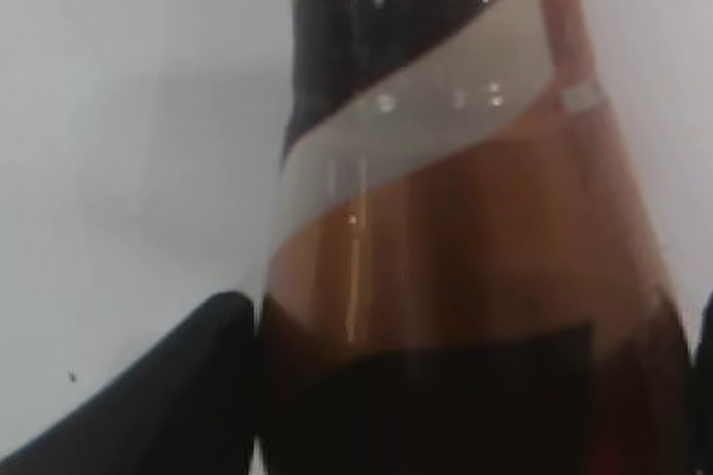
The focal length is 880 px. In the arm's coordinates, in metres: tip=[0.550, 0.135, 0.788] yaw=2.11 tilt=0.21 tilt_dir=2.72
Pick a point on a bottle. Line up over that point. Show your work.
Bottle: pixel (472, 346)
Going straight down, the gripper lands at: (476, 356)
Error right in the picture ≈ -0.005 m
Error up in the picture ≈ 0.016 m
Picture right, in the arm's axes = (cos(yaw), sin(yaw)) = (cos(2.11), sin(2.11)) = (-0.513, 0.858)
Picture up, in the arm's axes = (-sin(yaw), cos(yaw)) = (-0.858, -0.513)
Move = error right × picture right + error up × picture up = -0.005 × (-0.513, 0.858) + 0.016 × (-0.858, -0.513) = (-0.011, -0.012) m
Target = tip + move = (0.550, 0.135) + (-0.011, -0.012) = (0.539, 0.123) m
Length of the move = √((-0.011)² + (-0.012)²) = 0.016 m
Lined up already (within 0.02 m)? 0.016 < 0.02, so yes
